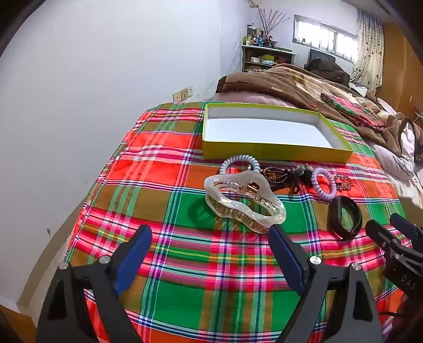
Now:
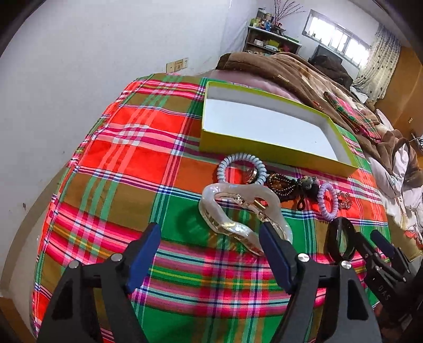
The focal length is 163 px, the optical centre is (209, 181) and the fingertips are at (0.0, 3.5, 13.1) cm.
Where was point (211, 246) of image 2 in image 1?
[217, 229]
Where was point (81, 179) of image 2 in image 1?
[109, 189]
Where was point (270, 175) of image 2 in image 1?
[264, 169]
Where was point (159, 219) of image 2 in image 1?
[173, 211]
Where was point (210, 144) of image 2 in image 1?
[212, 151]
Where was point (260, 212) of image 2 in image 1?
[255, 195]
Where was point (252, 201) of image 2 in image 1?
[246, 186]
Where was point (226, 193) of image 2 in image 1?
[225, 182]
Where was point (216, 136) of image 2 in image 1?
[216, 144]
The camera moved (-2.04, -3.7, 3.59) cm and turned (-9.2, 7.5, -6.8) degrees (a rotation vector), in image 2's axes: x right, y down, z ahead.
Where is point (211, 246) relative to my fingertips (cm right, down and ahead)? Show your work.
Match in image 1: (217, 229)
Lens distortion: small
Corrected for the turn = (217, 229) rotated by (9.2, -7.5, 6.8) degrees = (192, 201)
Shift in y = 201 - 246 = -45 px
Pixels from centre = 201 - 181 = 20 px
Depth = (focal length * move down - pixels from centre * move ahead) / shift = (163 * (-3.7) - 20 * 3.59) / (-45) = (-603.1 - 71.8) / (-45) = -674.9 / (-45) = 15.0 cm
Right of the camera ~ 0.2 cm
Down from the camera ~ 6.4 cm
From the fingertips = (right, down, depth) - fingertips = (0.2, 6.4, 15.0) - (0.0, 3.5, 13.1) = (0.2, 2.9, 1.9) cm
Between the fingers? no
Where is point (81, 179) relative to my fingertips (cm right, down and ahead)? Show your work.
Match in image 1: (109, 189)
Lens distortion: large, but it has little effect on this depth
Corrected for the turn = (109, 189) rotated by (9.2, -7.5, 6.8) degrees = (77, 148)
Shift in y = 148 - 179 = -31 px
Pixels from centre = 148 - 181 = -33 px
Depth = (focal length * move down - pixels from centre * move ahead) / shift = (163 * (-3.7) - (-33) * 3.59) / (-31) = (-603.1 - (-118.47)) / (-31) = -484.63 / (-31) = 15.6 cm
Right of the camera ~ -15.7 cm
Down from the camera ~ -0.3 cm
From the fingertips = (right, down, depth) - fingertips = (-15.7, -0.3, 15.6) - (0.0, 3.5, 13.1) = (-15.7, -3.8, 2.5) cm
Between the fingers? no
